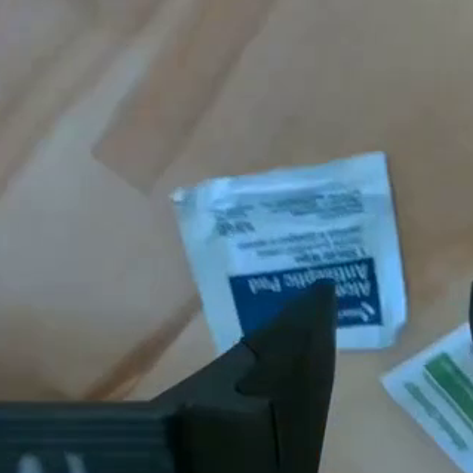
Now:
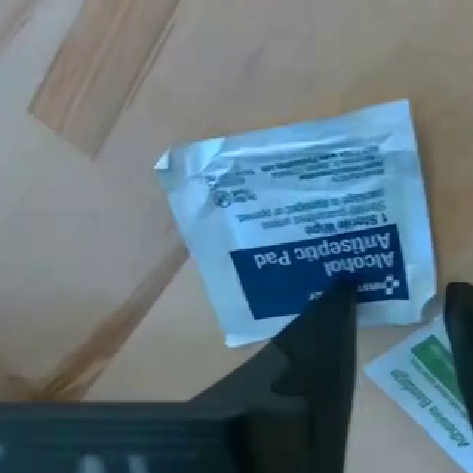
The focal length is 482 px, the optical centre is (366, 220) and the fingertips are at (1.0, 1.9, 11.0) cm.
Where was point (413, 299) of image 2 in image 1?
[386, 325]
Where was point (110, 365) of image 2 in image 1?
[142, 381]
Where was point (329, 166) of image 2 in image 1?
[318, 205]
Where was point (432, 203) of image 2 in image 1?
[402, 242]
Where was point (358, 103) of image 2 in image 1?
[345, 153]
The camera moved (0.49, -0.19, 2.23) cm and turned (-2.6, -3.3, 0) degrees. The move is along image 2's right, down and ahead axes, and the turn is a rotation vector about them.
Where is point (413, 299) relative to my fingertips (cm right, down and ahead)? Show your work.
In image 1: (386, 325)
Lens distortion: small
Without the rotation = (386, 325) rotated by (2.6, 3.3, 0) degrees = (414, 303)
Shift in y = 303 - 299 = 4 px, too small to triangulate
Depth ≈ 10.8 cm
Right of the camera = (x - centre x) × depth / focal length = (413 - 366) × 10.8 / 482 = 1.1 cm
Down from the camera = (y - centre y) × depth / focal length = (299 - 220) × 10.8 / 482 = 1.8 cm
From the fingertips = (right, down, depth) - fingertips = (1.1, 1.8, 10.8) - (1.0, 1.9, 11.0) = (0.1, -0.1, -0.2) cm
Between the fingers? yes
